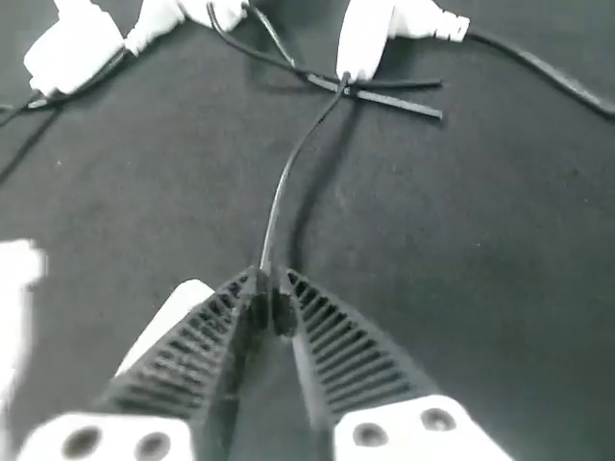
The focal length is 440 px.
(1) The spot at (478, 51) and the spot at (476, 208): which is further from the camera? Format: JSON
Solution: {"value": "spot at (478, 51)"}
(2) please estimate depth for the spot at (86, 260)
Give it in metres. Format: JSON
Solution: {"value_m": 0.201}
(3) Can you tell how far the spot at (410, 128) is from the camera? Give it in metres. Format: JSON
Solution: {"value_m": 0.205}
